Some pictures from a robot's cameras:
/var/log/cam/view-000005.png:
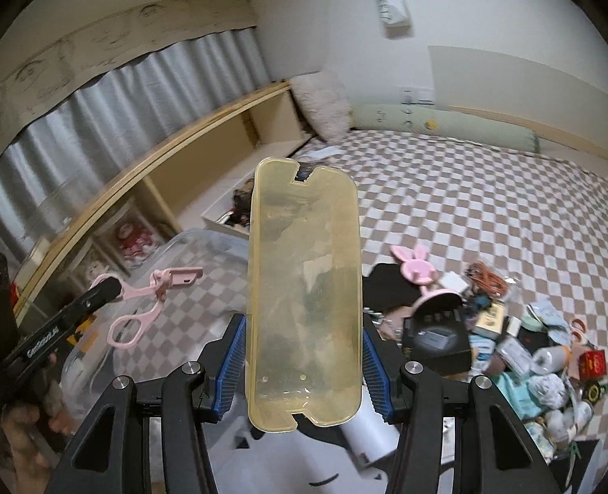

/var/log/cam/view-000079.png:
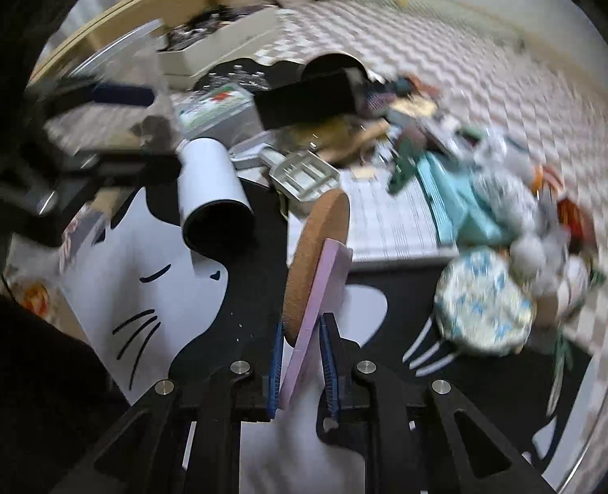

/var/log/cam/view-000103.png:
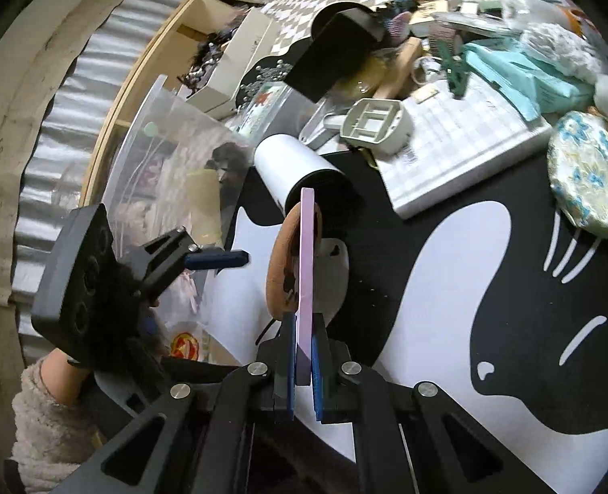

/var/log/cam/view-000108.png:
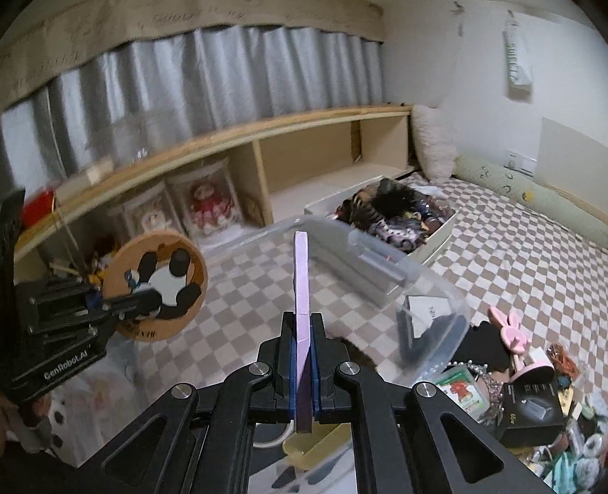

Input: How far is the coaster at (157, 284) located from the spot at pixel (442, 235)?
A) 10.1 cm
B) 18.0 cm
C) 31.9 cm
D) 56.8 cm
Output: D) 56.8 cm
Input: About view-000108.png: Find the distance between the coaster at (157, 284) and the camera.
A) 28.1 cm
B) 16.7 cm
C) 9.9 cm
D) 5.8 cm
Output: B) 16.7 cm
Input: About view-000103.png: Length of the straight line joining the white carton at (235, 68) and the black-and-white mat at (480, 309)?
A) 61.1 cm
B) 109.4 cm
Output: A) 61.1 cm
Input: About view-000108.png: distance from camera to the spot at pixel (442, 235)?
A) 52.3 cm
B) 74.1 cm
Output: A) 52.3 cm
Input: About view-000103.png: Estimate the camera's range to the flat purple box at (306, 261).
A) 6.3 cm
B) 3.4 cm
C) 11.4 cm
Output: C) 11.4 cm
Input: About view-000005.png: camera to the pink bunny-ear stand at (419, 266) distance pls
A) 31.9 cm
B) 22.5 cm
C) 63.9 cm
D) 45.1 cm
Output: D) 45.1 cm
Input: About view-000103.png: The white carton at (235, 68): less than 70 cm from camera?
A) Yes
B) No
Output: A) Yes
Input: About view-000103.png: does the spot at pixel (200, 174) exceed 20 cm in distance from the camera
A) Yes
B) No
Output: A) Yes
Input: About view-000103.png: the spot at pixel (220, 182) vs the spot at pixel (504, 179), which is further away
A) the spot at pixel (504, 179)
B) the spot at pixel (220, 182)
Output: B) the spot at pixel (220, 182)
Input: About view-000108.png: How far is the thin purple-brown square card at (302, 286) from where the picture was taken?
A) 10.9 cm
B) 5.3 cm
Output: A) 10.9 cm
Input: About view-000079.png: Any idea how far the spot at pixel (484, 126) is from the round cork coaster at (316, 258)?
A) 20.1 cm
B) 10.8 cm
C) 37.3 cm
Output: C) 37.3 cm
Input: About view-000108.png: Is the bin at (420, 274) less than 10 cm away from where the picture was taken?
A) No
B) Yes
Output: A) No
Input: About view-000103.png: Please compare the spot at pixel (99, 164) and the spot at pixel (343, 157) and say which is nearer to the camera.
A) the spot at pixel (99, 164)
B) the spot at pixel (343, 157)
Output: B) the spot at pixel (343, 157)
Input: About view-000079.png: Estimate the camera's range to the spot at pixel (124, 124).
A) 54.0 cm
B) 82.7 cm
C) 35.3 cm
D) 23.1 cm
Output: D) 23.1 cm
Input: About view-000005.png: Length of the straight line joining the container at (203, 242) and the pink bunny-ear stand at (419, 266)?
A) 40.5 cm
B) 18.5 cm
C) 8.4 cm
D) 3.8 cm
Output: A) 40.5 cm
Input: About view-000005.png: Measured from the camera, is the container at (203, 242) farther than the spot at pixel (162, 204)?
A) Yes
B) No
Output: B) No
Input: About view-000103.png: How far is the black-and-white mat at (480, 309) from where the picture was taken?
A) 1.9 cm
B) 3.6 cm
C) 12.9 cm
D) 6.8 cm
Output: C) 12.9 cm
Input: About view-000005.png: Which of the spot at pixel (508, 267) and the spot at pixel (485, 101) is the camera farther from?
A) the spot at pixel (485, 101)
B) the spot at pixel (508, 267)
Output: A) the spot at pixel (485, 101)
